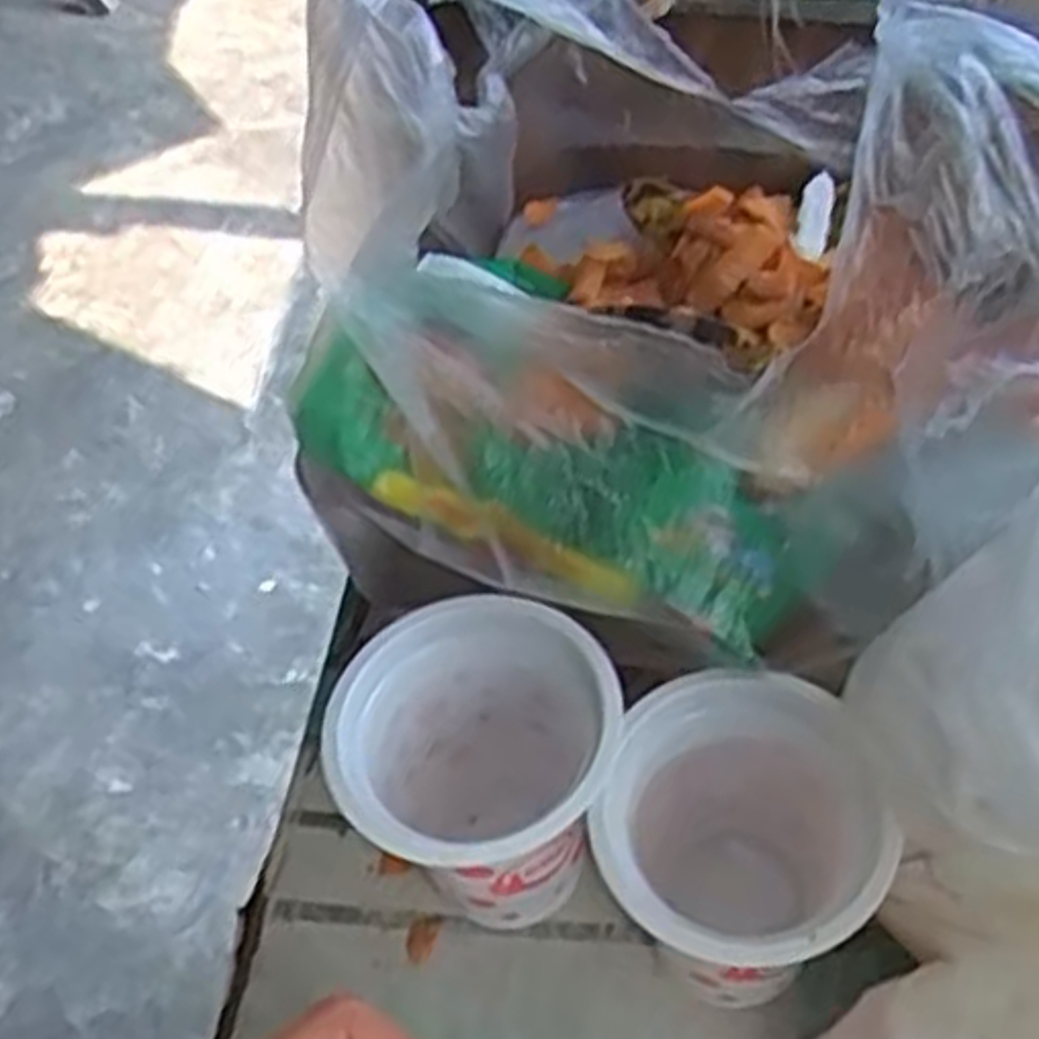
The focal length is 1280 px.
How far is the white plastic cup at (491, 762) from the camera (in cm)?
33.9
